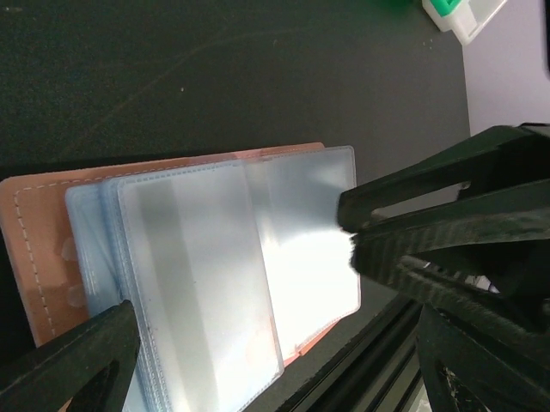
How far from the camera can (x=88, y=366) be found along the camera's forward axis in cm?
7.2

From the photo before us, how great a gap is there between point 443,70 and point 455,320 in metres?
0.48

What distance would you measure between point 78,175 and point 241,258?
0.06m

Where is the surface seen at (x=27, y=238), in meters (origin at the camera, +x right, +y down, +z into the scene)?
(-0.064, 0.008, 0.086)

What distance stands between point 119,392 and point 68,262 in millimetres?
37

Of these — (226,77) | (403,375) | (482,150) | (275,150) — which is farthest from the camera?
(403,375)

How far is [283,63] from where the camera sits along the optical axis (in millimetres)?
180

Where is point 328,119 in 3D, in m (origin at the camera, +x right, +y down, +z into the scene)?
(0.034, -0.057, 0.214)

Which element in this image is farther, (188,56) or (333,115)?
(333,115)

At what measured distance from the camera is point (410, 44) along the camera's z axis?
0.35m

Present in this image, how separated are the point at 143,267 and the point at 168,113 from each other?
0.06 metres

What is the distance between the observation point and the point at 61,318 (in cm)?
9.0

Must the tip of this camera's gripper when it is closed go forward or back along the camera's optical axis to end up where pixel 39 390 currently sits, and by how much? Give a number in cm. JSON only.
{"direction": "back", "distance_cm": 3.8}

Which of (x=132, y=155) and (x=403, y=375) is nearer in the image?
(x=132, y=155)

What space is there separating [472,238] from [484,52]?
689mm

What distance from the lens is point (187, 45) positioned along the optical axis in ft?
0.43

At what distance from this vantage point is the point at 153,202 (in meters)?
0.10

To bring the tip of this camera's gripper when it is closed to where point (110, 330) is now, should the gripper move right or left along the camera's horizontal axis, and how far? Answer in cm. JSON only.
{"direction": "left", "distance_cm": 4.0}

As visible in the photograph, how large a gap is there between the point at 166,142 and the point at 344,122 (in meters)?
0.14

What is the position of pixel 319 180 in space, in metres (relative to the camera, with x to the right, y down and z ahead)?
(0.021, -0.014, 0.167)

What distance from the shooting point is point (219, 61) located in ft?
0.48

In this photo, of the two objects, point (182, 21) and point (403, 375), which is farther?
point (403, 375)

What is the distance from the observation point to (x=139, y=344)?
9.8 cm

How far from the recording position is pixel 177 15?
0.13 m

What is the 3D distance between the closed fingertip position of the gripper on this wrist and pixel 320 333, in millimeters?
87

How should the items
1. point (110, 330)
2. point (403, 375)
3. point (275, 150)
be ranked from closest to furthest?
point (110, 330) → point (275, 150) → point (403, 375)

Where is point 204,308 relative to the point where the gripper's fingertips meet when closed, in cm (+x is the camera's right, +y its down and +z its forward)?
(-2.6, 0.2, 2.2)
